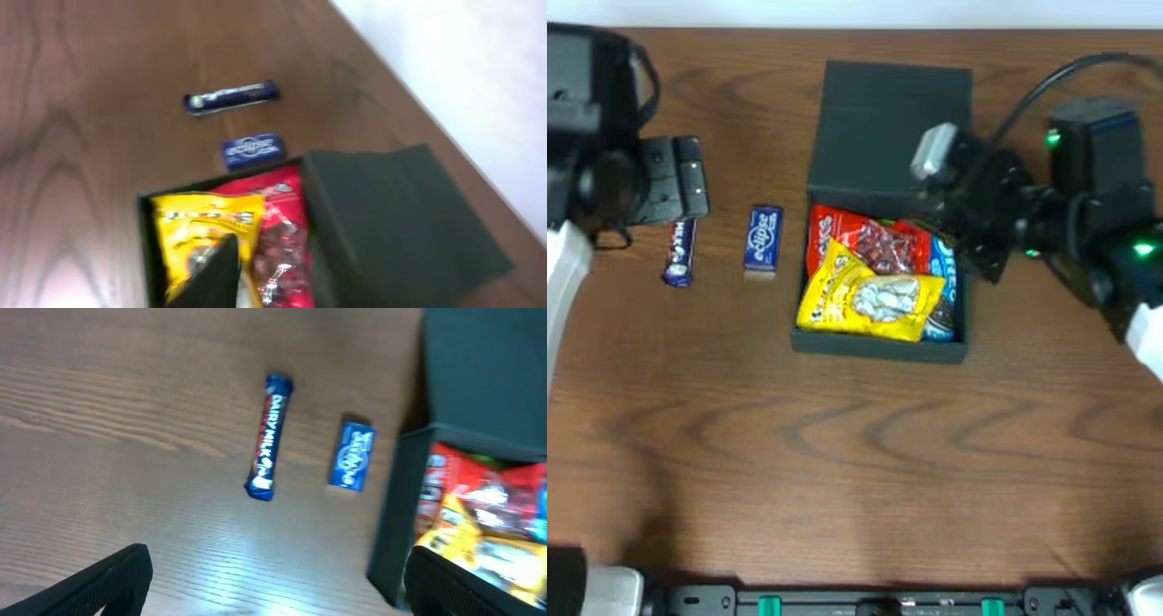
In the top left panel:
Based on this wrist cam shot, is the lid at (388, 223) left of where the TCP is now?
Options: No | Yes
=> No
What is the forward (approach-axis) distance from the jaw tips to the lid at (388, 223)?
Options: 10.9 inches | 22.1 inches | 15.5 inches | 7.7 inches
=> 7.7 inches
